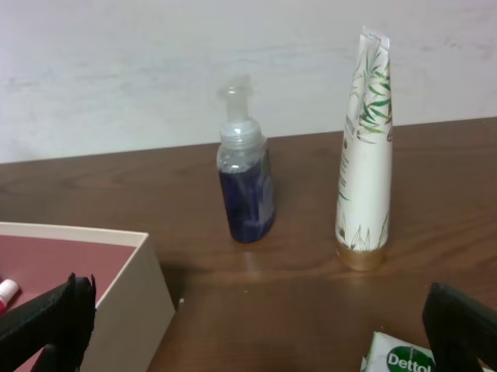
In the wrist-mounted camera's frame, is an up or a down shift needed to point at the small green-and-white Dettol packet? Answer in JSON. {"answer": "down"}
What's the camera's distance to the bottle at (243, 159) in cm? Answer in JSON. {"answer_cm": 32.6}
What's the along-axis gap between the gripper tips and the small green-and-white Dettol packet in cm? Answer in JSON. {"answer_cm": 7.9}
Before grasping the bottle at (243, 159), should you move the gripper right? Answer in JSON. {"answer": false}
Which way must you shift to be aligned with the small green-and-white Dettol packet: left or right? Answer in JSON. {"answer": "right"}
